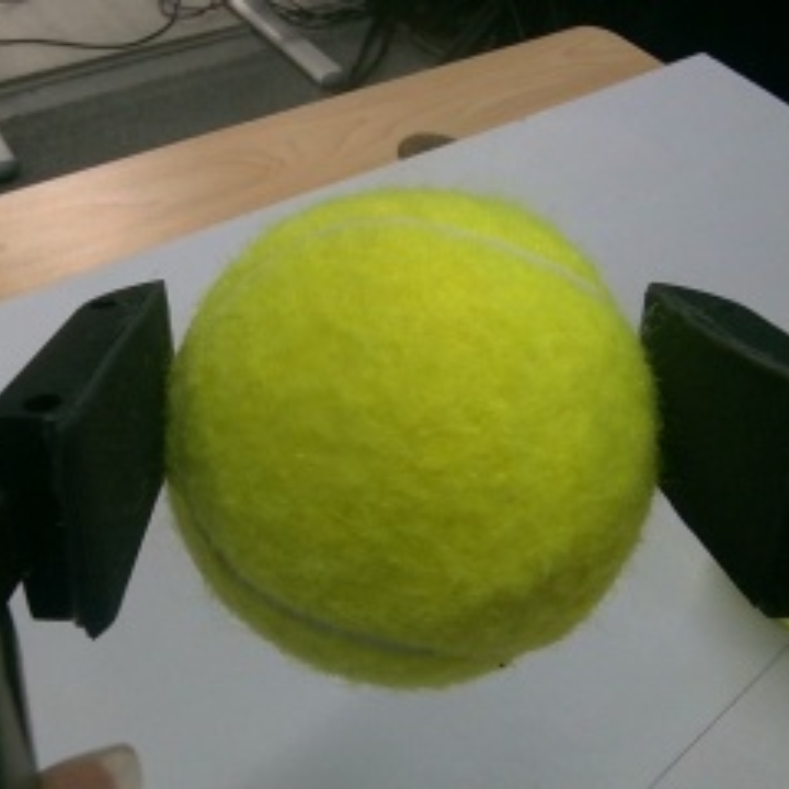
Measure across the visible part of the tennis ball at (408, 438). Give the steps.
Actual span ~ 6.7 cm
Opposite edges: (169, 438), (652, 438)
Span in pixels = 652 - 169 = 483 px
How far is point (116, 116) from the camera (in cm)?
155.7
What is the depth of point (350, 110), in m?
0.481
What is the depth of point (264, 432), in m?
0.089
